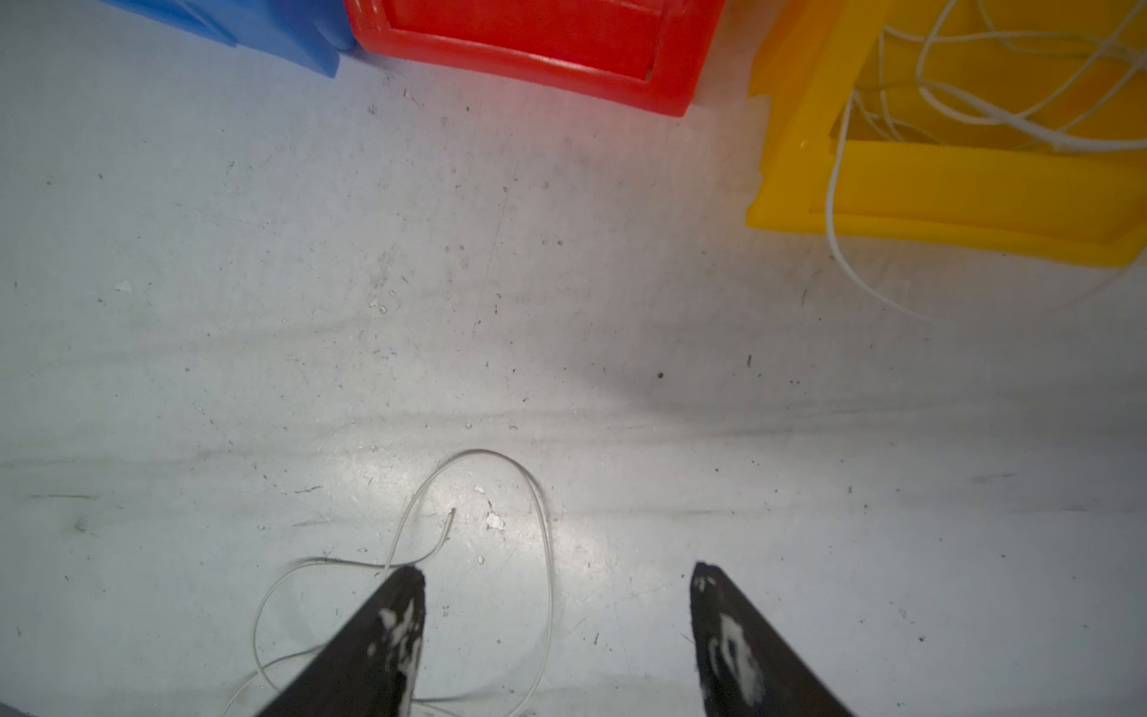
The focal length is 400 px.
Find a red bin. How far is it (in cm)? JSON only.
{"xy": [623, 51], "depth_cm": 12.9}
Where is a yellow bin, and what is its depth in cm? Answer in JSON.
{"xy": [969, 192], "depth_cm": 12.4}
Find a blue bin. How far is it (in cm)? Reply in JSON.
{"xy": [300, 31], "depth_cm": 13.2}
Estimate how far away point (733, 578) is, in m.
0.175
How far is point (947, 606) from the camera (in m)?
0.169
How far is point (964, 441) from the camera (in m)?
0.163
